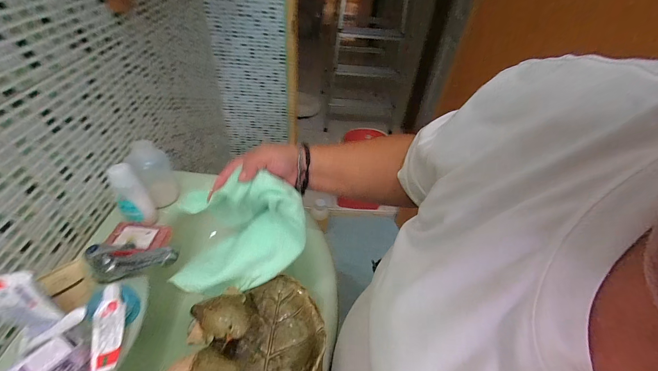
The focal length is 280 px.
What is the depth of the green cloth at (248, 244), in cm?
35.5
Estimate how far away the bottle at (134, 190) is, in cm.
44.7
